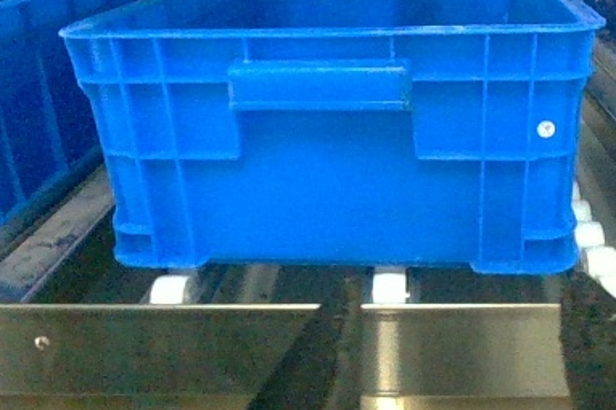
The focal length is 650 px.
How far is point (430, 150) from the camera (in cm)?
38.1
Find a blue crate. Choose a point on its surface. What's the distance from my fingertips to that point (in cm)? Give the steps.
Where the fingertips would meet: at (446, 303), depth ~ 10.1 cm
Blue crate: at (306, 110), depth ~ 36.0 cm
Forward = object depth - fingertip depth = 36.0 - 10.1 = 25.9 cm
Right of the fingertips ~ -5.5 cm
Down from the fingertips ~ -4.9 cm
Straight-line distance = sqrt(forward**2 + right**2 + down**2) = sqrt(25.9**2 + (-5.5)**2 + (-4.9)**2) = 26.9 cm
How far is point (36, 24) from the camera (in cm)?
51.7
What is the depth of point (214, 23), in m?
0.613
